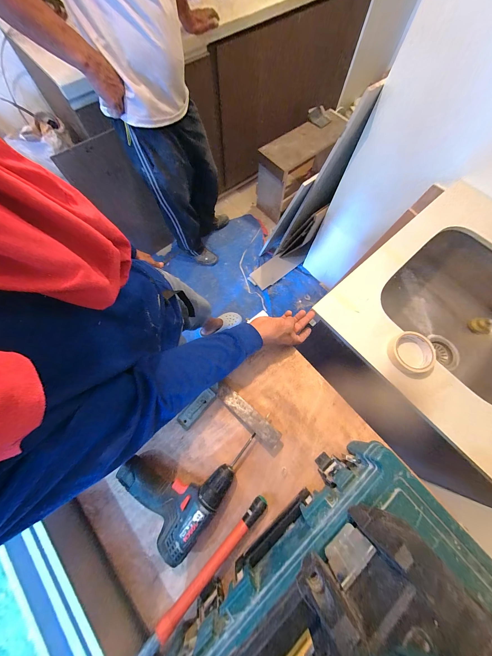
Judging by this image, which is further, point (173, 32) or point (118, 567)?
point (173, 32)

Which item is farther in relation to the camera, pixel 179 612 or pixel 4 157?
pixel 179 612

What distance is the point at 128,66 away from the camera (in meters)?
0.653

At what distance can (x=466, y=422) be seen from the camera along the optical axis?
0.476 metres

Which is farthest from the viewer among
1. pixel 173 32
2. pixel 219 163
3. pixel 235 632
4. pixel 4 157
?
pixel 219 163

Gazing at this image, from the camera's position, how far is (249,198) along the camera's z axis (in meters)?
1.710

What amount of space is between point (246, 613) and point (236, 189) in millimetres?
2055

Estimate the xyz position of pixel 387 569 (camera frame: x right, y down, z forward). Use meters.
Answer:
(0.155, 0.264, 0.242)

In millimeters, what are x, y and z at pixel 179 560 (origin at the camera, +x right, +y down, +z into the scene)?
(-109, 378, 361)

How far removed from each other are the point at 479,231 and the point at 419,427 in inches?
23.19

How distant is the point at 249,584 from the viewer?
0.328 meters

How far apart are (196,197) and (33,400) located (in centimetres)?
119.6

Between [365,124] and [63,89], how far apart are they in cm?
119.0

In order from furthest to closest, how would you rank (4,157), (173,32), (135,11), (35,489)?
1. (173,32)
2. (135,11)
3. (35,489)
4. (4,157)

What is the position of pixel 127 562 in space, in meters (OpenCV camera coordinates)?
(-0.211, 0.417, 0.395)

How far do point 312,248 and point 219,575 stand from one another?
1.535 metres

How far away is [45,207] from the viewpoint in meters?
0.184

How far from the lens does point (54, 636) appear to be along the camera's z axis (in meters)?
0.335

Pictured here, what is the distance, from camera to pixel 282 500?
424mm

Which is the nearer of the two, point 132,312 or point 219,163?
point 132,312

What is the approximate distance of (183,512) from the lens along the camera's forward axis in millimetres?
381

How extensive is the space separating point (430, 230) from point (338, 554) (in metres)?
0.781

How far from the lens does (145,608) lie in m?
0.378
